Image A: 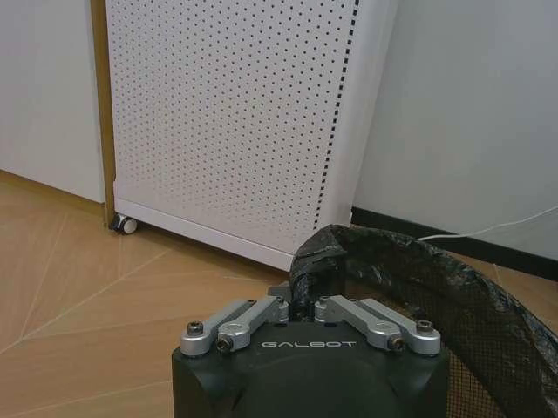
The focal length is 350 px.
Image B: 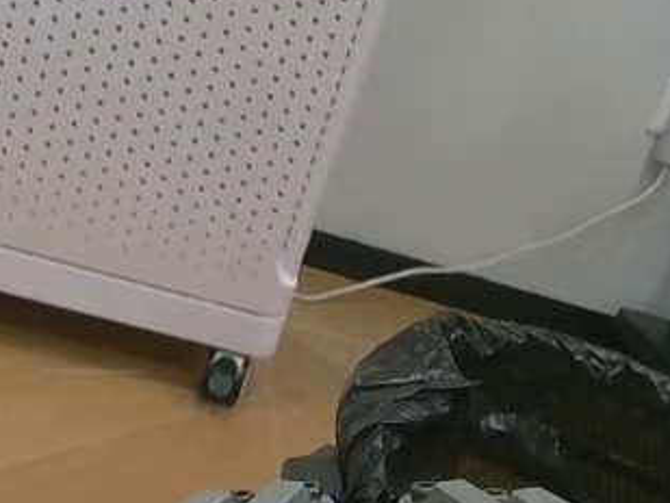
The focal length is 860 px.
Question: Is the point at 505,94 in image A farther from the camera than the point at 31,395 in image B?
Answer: yes

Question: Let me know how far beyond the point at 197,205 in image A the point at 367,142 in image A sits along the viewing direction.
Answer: 11 inches

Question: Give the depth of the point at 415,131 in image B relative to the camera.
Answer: 49 inches

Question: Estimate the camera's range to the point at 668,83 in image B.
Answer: 50 inches

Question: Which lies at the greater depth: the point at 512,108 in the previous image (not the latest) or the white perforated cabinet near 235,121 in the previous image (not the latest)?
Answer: the point at 512,108 in the previous image (not the latest)

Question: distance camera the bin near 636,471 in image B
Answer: 11 inches

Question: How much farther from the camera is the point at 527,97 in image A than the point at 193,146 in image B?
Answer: 5 inches

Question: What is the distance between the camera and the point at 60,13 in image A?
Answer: 28 inches

